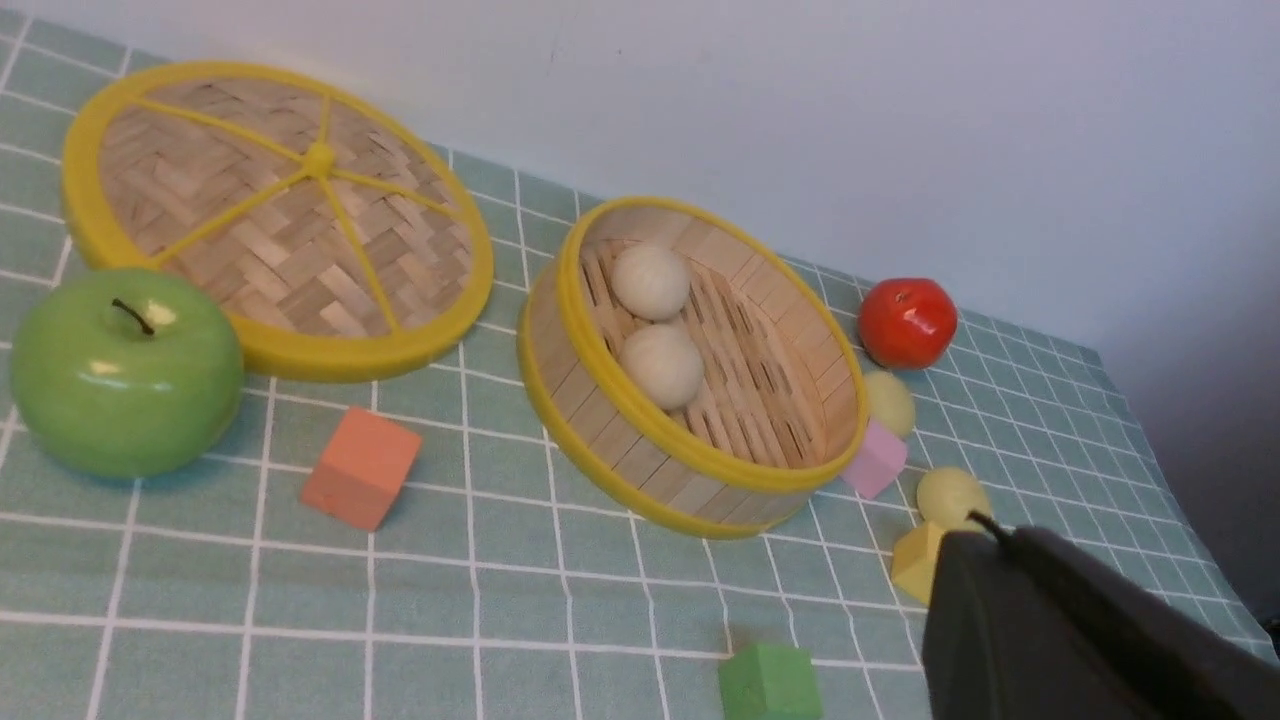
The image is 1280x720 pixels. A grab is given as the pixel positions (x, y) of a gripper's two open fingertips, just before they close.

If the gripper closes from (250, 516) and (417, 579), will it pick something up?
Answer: No

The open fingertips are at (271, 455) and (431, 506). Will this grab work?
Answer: Yes

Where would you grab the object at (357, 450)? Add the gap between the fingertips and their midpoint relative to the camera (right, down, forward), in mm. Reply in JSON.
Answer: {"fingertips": [[294, 452], [410, 506]], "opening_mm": 57, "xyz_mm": [-133, 50, 414]}

